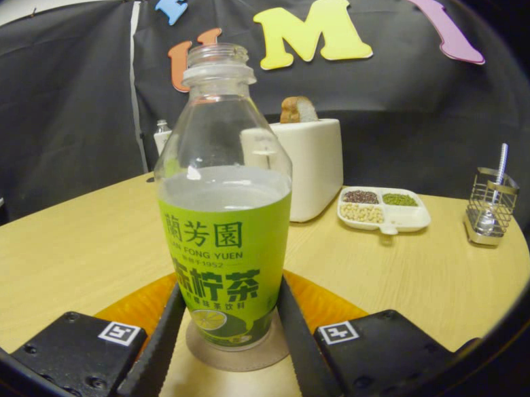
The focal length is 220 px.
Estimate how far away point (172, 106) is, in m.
0.861
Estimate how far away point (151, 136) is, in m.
1.022
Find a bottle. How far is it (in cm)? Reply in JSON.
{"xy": [222, 168], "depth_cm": 8.4}
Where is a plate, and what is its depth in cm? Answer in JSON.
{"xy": [406, 218], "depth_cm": 23.9}
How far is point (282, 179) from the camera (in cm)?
9.2
